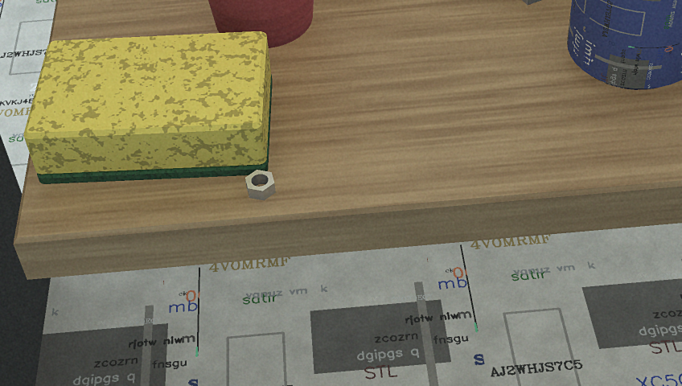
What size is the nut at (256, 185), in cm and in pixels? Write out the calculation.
True span ≈ 1.3 cm
Endpoints: (247, 188), (273, 181)
Apparent span = √((273 − 247)² + (188 − 181)²) = 27 px
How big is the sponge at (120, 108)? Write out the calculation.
True span ≈ 11.5 cm
Endpoints: (29, 113), (270, 102)
Apparent span = √((270 − 29)² + (113 − 102)²) = 241 px
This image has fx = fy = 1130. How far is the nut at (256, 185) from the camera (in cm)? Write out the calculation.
Distance from the camera = focal length × true span ÷ apparent span = 1130 × 1.3 ÷ 27 = 54.4 cm
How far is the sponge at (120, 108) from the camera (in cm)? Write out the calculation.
Distance from the camera = focal length × true span ÷ apparent span = 1130 × 11.5 ÷ 241 = 53.9 cm
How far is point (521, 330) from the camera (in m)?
1.523
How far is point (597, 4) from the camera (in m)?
0.543
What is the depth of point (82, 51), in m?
0.565
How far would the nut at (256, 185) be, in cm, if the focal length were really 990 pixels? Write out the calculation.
Distance from the camera = focal length × true span ÷ apparent span = 990 × 1.3 ÷ 27 = 47.7 cm
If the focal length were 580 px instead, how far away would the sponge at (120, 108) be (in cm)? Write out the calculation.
Distance from the camera = focal length × true span ÷ apparent span = 580 × 11.5 ÷ 241 = 27.7 cm
